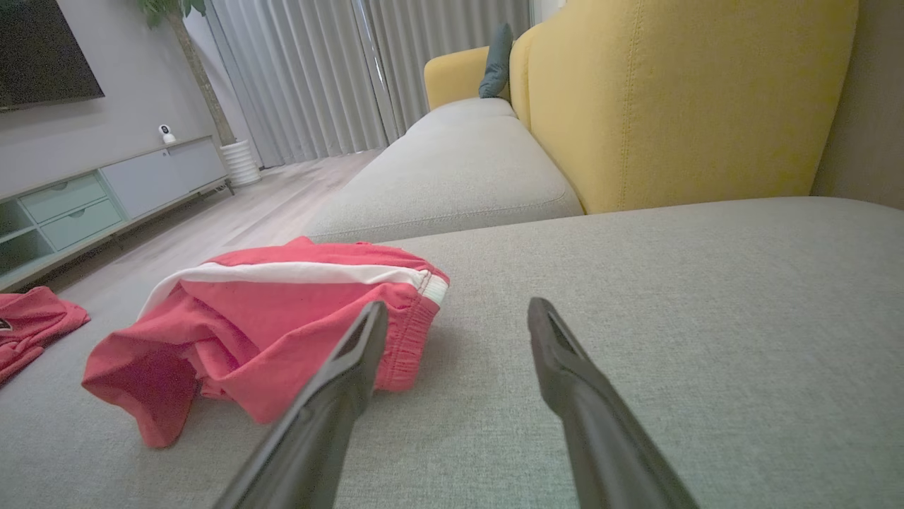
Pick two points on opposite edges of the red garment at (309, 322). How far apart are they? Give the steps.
True size ≈ 21.4 cm
Edge pixels: (82, 377), (447, 290)
Size in pixels = √((447 − 82)² + (377 − 290)²) = 375 px
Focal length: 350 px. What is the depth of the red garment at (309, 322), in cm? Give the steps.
Depth = focal length × true size / size in pixels = 350 × 21.4 / 375 = 20.0 cm
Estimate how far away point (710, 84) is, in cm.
42.6
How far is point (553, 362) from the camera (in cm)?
8.3
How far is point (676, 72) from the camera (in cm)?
42.8
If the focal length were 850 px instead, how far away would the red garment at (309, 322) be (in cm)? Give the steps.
Depth = focal length × true size / size in pixels = 850 × 21.4 / 375 = 48.5 cm
